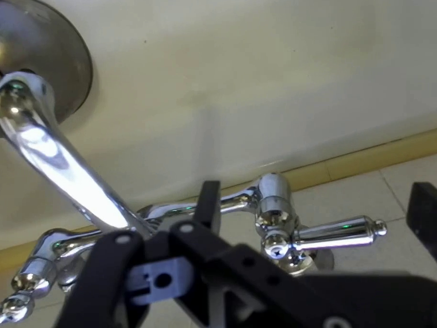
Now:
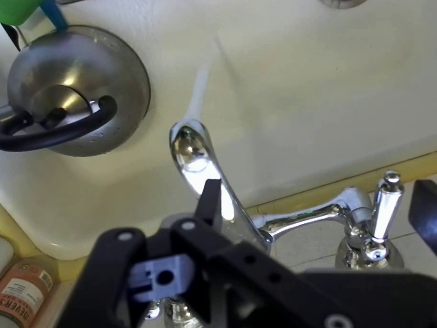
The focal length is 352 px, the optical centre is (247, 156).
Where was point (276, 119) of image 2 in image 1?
[230, 106]
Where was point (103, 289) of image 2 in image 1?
on the gripper
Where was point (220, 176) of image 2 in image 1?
[60, 144]
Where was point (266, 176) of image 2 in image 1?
[208, 165]
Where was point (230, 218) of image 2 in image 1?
[90, 199]
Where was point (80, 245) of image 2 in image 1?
[6, 235]
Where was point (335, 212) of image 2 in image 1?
[244, 202]
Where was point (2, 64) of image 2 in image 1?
out of view
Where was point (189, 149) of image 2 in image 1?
[13, 110]
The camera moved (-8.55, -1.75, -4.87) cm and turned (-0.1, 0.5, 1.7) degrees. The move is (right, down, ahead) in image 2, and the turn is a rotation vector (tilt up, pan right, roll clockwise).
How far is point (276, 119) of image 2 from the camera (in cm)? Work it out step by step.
Match in image 1: (230, 106)
Lens distortion: small
With the camera's turn undone = (230, 106) rotated by (0.1, -0.5, -1.7) degrees = (225, 106)
Shift in x = 225 − 276 = -51 px
Pixels from centre = 225 − 247 = -22 px
Depth = (focal length × move right − pixels from centre × move ahead) ÷ shift = (352 × (-8.55) − (-22) × (-4.87)) ÷ (-51) = (-3009.6 − 107.14) ÷ (-51) = -3116.74 ÷ (-51) = 61.1 cm
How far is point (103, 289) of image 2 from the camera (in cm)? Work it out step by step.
Match in image 1: it moves with the camera, so can't triangulate
Depth ≈ 8.7 cm
